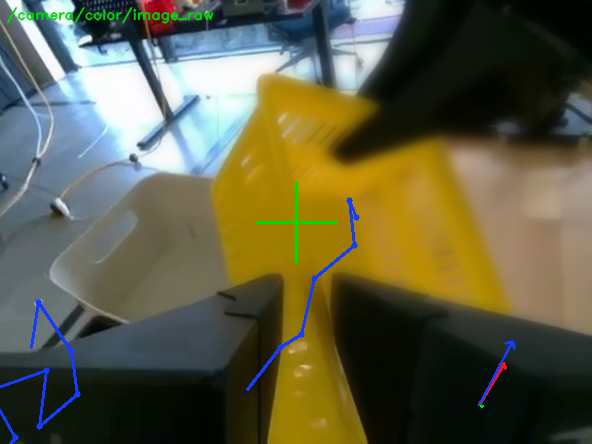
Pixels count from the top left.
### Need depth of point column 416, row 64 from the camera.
19.9cm

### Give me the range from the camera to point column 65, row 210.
215.2cm

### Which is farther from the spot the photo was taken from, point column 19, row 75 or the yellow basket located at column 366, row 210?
point column 19, row 75

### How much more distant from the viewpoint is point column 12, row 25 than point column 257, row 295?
335.2cm

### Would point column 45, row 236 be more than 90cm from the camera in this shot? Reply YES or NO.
YES

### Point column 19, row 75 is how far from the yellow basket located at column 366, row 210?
448.5cm

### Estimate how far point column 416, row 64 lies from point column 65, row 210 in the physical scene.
237.5cm

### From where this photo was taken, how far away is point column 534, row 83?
16.8cm

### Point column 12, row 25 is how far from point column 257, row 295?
458.6cm

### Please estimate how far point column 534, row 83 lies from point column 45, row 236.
236.5cm

